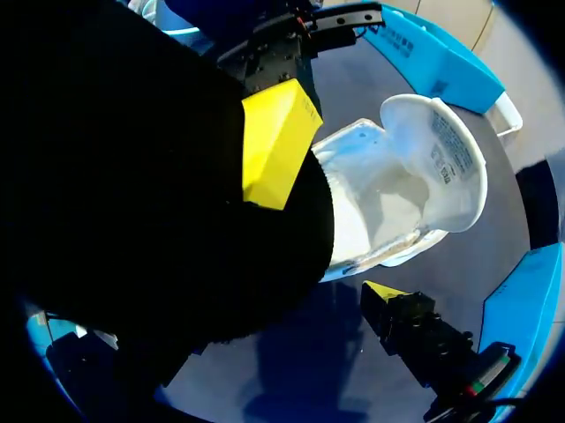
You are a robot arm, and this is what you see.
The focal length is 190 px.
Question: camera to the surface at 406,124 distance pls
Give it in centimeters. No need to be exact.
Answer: 8 centimeters.

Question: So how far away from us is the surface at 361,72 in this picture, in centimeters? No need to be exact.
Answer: 27 centimeters.

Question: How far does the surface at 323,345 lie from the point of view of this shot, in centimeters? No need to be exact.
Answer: 17 centimeters.

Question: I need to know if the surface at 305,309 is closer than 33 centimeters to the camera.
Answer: Yes.

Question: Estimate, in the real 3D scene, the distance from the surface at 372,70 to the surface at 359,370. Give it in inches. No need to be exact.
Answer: 20 inches.

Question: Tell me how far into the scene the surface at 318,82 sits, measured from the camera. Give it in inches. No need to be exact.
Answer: 10 inches.

